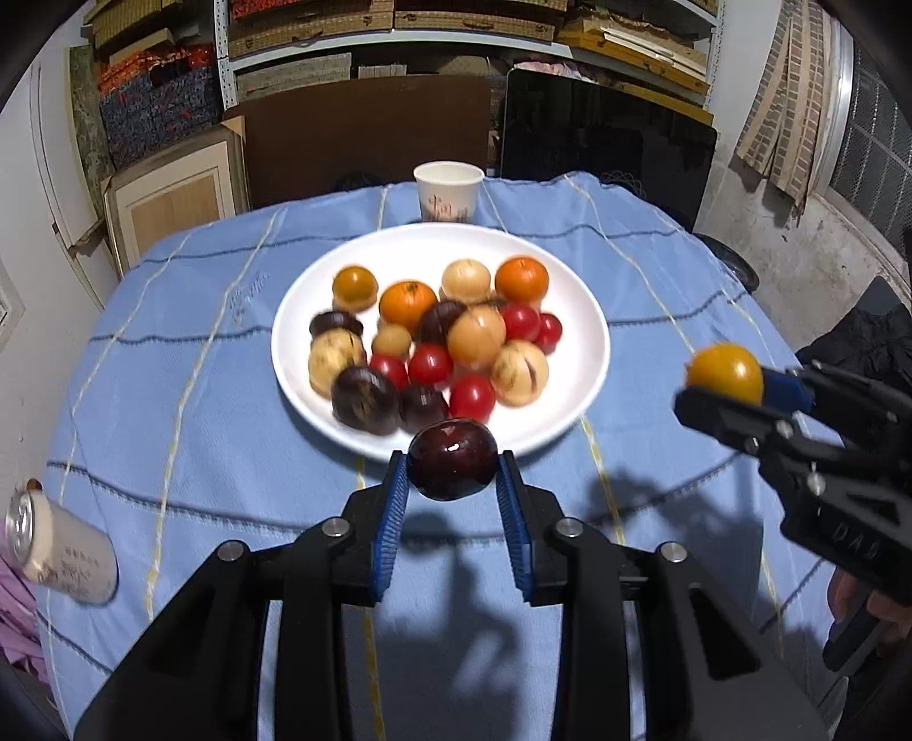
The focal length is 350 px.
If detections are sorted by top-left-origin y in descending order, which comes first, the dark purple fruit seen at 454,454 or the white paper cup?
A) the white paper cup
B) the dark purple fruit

B

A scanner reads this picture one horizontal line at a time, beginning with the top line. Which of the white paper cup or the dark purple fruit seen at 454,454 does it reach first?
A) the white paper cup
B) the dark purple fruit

A

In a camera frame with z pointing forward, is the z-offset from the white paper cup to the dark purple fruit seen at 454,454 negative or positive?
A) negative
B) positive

A

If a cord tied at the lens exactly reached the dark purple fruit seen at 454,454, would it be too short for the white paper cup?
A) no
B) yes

B

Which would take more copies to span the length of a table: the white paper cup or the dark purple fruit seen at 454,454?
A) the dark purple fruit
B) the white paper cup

A

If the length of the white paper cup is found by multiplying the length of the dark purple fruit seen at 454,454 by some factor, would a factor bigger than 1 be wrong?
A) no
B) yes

A

